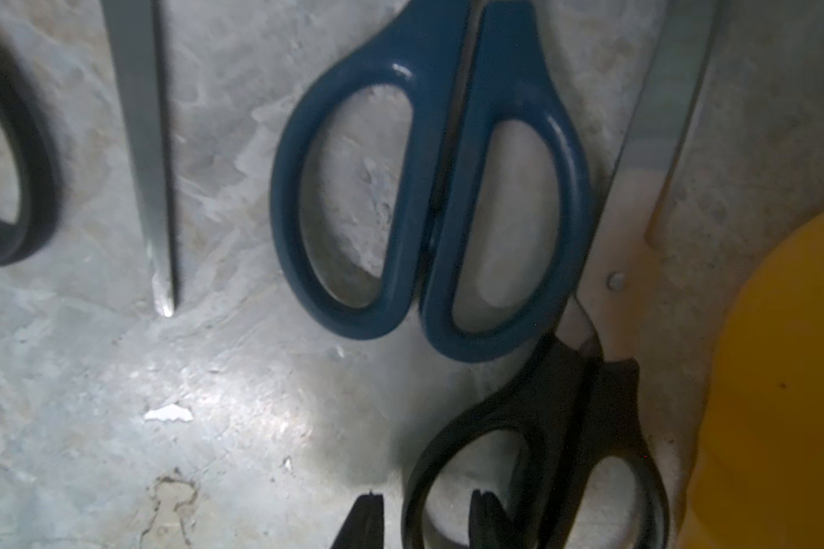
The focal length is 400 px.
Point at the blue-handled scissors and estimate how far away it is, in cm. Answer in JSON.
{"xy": [411, 56], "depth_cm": 8.2}
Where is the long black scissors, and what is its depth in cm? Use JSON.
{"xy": [568, 405], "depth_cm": 10.0}
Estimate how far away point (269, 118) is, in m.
0.088
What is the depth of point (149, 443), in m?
0.103
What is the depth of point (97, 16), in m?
0.082
